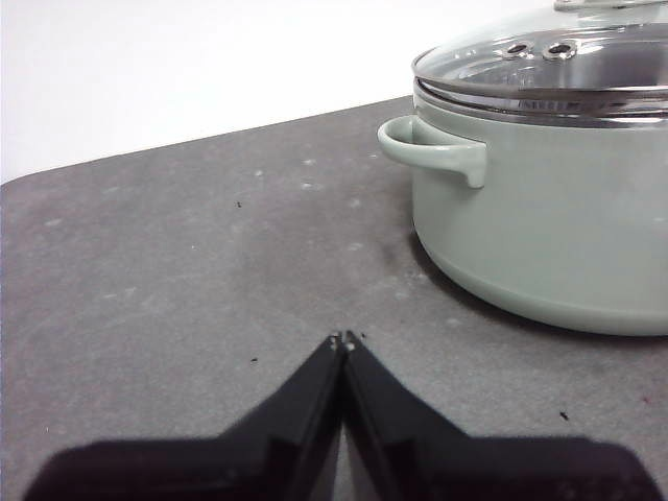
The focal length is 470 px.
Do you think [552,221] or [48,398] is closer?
[552,221]

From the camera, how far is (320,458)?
0.096 m

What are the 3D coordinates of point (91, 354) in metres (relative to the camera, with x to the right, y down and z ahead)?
(-0.175, 0.072, 0.333)

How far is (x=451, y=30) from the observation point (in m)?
0.769

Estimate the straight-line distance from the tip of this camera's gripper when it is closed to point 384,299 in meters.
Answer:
0.211

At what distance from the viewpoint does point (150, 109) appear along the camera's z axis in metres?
0.729

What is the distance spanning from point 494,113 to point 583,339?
0.147 m

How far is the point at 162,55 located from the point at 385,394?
2.397 ft

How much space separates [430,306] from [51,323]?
291 millimetres

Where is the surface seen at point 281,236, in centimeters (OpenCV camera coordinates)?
(-5.6, -1.4, 44.1)

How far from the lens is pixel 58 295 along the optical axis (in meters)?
0.406

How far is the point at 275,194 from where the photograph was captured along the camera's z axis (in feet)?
1.717

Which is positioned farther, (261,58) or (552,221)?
(261,58)

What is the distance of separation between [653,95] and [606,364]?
0.479 ft

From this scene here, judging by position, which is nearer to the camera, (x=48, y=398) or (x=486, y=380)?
(x=486, y=380)

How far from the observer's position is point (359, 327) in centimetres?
32.0

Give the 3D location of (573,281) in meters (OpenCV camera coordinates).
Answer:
(0.120, 0.016, 0.246)

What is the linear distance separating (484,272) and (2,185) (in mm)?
734

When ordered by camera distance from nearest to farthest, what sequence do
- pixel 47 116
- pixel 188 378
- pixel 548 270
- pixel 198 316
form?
pixel 548 270
pixel 188 378
pixel 198 316
pixel 47 116

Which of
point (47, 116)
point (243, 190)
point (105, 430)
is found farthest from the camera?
point (47, 116)

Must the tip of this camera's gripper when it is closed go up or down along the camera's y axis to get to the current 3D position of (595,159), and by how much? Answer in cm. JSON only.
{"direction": "up", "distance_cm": 6.8}

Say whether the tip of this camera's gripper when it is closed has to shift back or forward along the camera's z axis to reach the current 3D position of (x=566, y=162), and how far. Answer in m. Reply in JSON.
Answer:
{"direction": "forward", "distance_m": 0.086}

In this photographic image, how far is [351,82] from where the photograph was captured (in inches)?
30.69

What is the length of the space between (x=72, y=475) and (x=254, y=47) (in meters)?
0.752

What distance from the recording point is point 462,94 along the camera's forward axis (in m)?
0.246

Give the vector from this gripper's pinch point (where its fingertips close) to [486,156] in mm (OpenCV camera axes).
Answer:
(74, -75, 110)

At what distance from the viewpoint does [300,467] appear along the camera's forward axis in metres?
0.073
